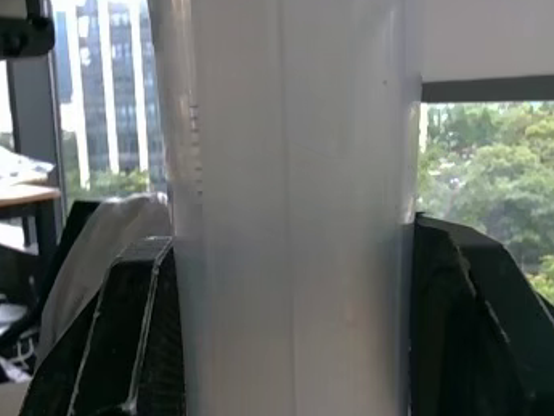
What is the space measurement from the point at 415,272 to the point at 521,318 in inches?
0.83

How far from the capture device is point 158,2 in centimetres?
7.6

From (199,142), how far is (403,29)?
2.8cm

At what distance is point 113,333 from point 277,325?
22 millimetres

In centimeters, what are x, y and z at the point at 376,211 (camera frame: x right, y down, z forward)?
(1.2, 0.0, 7.9)

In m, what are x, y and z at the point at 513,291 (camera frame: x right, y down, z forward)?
(0.025, 0.009, 0.071)

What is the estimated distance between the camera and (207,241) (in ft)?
0.263

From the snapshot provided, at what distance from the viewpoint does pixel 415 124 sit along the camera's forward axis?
8.2 centimetres

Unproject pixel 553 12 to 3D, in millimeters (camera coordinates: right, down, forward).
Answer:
(264, -189, 631)

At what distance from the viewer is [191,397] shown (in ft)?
0.287

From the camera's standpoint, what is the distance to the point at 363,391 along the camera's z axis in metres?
0.086

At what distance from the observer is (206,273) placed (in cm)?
8.1

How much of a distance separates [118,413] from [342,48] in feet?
0.151

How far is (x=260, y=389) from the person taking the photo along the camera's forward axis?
84 mm

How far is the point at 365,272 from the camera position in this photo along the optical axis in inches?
3.18

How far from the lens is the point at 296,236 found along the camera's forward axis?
0.078m

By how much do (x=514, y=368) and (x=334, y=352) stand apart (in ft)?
0.084
